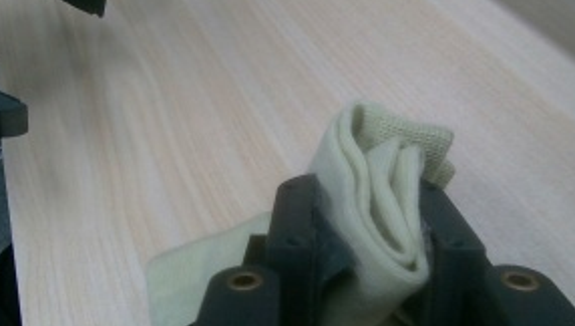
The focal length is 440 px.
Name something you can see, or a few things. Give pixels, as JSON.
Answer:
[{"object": "cloth", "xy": [393, 151]}]

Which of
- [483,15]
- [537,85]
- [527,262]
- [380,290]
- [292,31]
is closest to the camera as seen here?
[380,290]

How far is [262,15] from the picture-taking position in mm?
200

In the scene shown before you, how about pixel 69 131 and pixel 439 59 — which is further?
pixel 69 131

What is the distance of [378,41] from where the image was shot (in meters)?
0.170

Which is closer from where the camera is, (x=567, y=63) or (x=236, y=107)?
(x=567, y=63)

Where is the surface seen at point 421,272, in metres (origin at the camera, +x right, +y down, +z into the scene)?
(0.022, 0.018, 0.071)

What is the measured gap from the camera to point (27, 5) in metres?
0.272

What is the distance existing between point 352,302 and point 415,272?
0.012 metres

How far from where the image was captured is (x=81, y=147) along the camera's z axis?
0.647 ft

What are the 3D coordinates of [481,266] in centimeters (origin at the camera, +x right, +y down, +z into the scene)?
(3.2, 1.7, 6.9)

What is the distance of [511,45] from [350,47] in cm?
5.9

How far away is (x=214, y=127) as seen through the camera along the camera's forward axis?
17.7 centimetres

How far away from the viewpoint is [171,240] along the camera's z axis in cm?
15.8

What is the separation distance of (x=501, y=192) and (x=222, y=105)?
0.363 feet

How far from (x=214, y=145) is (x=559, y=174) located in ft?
0.391

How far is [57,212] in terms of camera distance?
18.3 centimetres

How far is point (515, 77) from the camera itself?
14.2 centimetres
